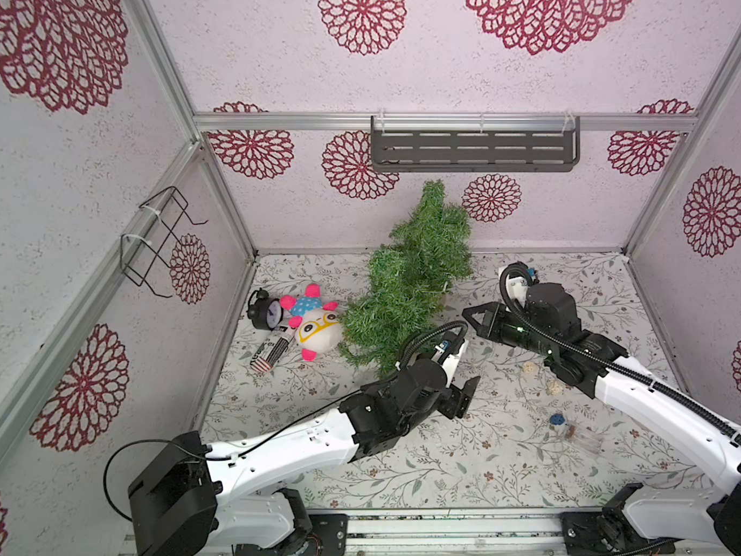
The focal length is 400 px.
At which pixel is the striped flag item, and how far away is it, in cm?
(265, 358), 96.5 cm
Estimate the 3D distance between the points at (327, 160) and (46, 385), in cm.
72.7
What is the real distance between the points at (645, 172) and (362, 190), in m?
0.770
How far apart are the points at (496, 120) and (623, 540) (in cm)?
86.6
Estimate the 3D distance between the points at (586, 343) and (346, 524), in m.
0.563
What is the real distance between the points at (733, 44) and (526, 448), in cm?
94.2
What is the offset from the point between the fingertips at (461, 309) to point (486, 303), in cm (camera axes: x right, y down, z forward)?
4.2, -1.3, -5.0
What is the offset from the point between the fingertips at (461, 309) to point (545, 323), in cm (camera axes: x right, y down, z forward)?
11.1, 1.1, -16.8
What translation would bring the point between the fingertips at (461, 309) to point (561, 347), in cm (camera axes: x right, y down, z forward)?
13.3, 4.6, -16.9
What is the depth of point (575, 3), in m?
0.784
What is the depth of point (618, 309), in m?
1.104
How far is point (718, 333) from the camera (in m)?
0.923
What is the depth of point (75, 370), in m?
0.650
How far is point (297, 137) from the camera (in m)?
0.990
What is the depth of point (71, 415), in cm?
64.4
